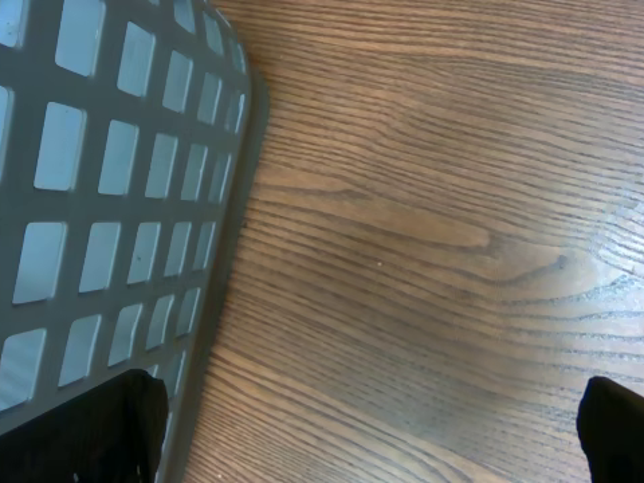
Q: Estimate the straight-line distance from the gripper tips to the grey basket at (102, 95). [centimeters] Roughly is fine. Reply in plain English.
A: The gap from the gripper tips to the grey basket is around 12cm.
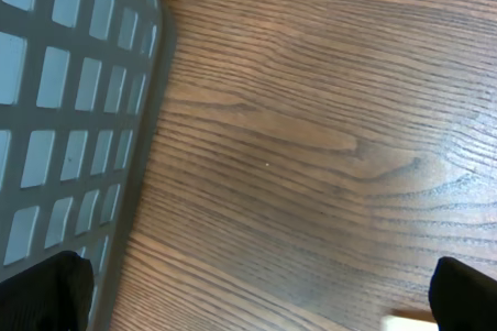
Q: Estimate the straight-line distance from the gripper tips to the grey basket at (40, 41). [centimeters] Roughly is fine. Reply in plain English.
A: The gap from the gripper tips to the grey basket is around 12cm.
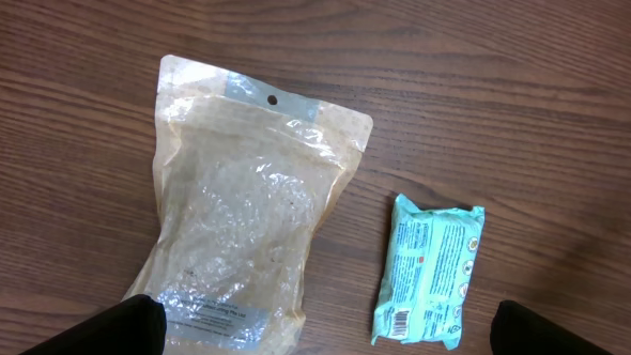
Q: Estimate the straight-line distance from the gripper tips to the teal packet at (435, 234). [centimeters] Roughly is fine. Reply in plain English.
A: The gap from the gripper tips to the teal packet is around 20cm.
